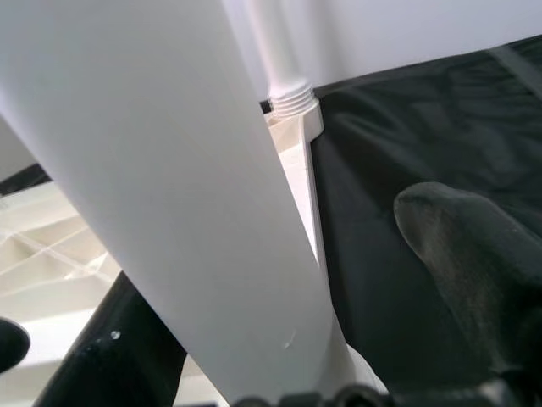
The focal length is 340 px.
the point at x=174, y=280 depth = 6.1 cm
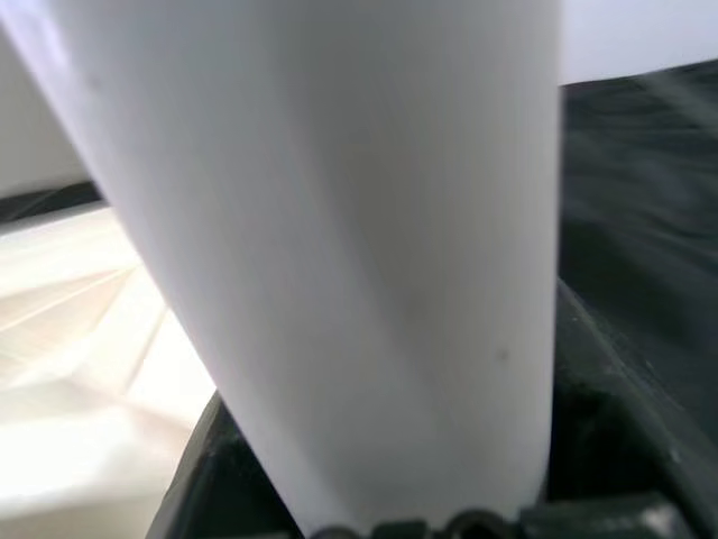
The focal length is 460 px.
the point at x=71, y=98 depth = 5.2 cm
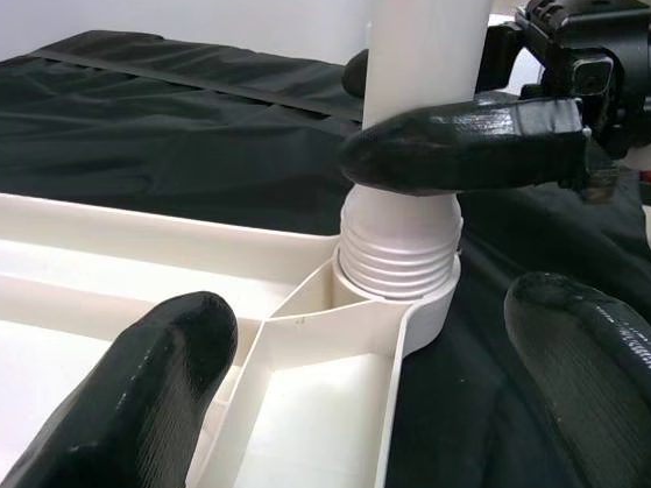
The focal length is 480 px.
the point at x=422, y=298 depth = 19.1 cm
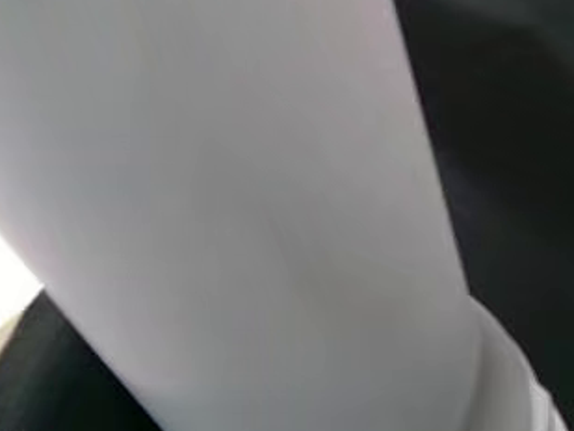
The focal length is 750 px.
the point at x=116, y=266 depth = 6.1 cm
